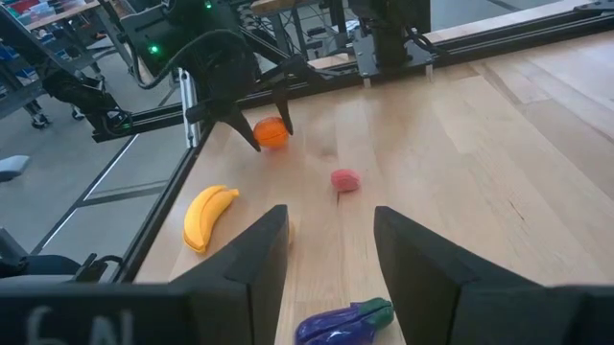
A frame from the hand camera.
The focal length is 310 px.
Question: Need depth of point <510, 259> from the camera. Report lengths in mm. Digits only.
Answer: 252

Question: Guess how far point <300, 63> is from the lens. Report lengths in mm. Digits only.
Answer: 565

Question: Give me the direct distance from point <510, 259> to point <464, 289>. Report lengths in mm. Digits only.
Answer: 245

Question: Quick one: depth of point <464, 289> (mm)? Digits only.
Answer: 56

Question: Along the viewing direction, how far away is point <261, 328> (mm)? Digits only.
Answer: 63

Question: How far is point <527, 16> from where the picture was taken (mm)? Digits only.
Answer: 579

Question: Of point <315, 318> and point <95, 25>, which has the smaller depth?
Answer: point <315, 318>

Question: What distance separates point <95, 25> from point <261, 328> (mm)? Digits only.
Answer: 5044

